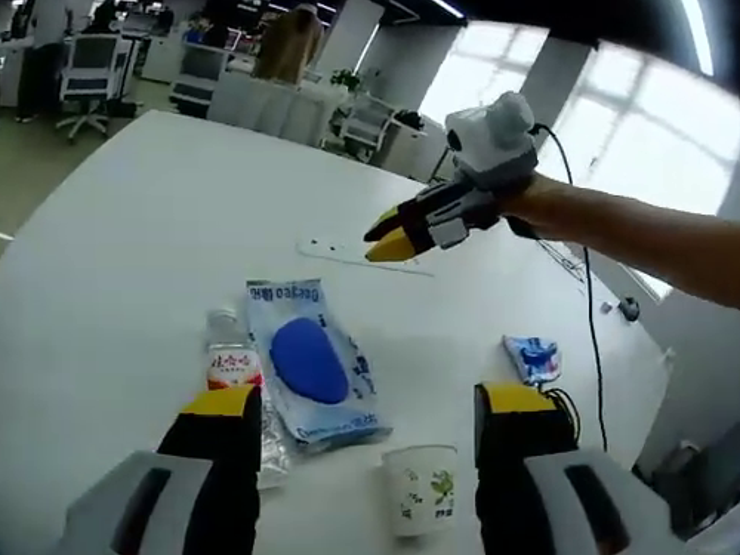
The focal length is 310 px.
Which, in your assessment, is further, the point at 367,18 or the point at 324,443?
the point at 367,18

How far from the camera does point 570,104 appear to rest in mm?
2160

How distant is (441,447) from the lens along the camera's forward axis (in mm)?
236

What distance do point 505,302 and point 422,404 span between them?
1.378ft

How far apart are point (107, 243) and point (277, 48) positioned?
2422 mm

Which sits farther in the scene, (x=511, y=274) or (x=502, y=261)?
(x=502, y=261)

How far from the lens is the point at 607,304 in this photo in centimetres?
110.0

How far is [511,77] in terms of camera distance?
2.803 meters

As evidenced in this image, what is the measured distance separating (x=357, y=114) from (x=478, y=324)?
3.035 meters

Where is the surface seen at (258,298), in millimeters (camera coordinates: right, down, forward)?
(-132, 26, 354)

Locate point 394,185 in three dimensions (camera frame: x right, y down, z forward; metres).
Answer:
(0.082, -0.304, 1.004)

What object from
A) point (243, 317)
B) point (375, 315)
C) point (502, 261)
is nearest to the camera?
point (243, 317)

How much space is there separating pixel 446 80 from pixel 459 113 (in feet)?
14.924

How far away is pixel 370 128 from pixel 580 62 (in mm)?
2395

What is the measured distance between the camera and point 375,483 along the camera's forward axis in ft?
0.815

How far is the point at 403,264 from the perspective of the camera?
0.601 metres

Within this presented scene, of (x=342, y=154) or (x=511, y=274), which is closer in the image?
(x=511, y=274)

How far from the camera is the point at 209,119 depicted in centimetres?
85.5

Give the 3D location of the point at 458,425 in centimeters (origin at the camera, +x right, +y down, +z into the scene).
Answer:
(10.8, 18.4, 34.4)

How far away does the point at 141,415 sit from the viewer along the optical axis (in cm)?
19.4

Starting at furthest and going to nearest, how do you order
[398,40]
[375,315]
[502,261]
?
1. [398,40]
2. [502,261]
3. [375,315]

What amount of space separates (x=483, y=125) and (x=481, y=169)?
0.039 metres

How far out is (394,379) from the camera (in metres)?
0.366
